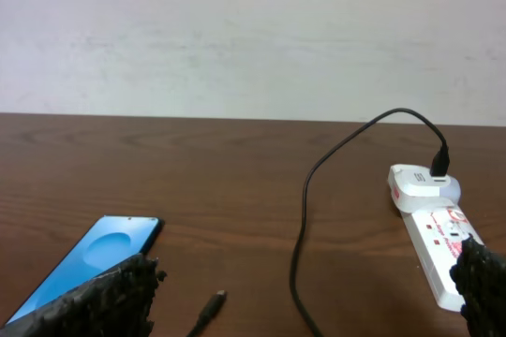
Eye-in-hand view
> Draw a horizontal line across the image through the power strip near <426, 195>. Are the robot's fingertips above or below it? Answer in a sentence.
The robot's fingertips appear below the power strip near <426, 195> in the image.
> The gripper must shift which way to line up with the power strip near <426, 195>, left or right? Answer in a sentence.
I'd say right.
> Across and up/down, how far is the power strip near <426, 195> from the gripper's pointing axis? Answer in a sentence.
Go 13.9 cm right and 9.2 cm down.
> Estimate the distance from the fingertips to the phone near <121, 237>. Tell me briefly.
29.3 cm away.
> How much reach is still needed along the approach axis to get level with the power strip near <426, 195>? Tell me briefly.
Roughly 21.4 cm ahead of the tips.
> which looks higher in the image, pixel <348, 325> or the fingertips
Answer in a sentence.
In the image, the fingertips appear higher than pixel <348, 325>.
